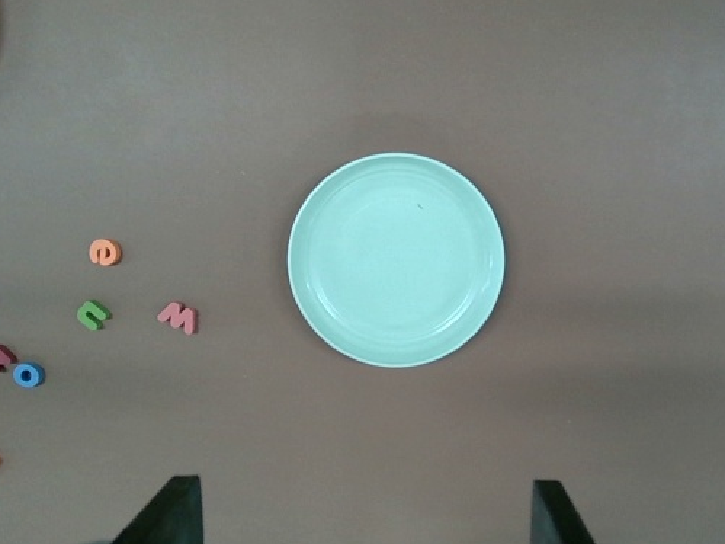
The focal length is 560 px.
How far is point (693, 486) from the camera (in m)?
0.585
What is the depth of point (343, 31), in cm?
49.9
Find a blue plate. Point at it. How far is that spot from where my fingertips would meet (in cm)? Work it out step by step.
Where the fingertips would meet: at (371, 492), depth ≈ 16.4 cm
Blue plate: at (397, 252), depth ≈ 53.3 cm
Forward = object depth - fingertip depth = 53.3 - 16.4 = 36.9 cm
Right of the fingertips ≈ 0.0 cm
Down from the fingertips ≈ -9.3 cm
Distance = √(forward² + right² + down²) = √(36.9² + 0.0² + (-9.3)²) = 38.1 cm
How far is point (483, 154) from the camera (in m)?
0.520
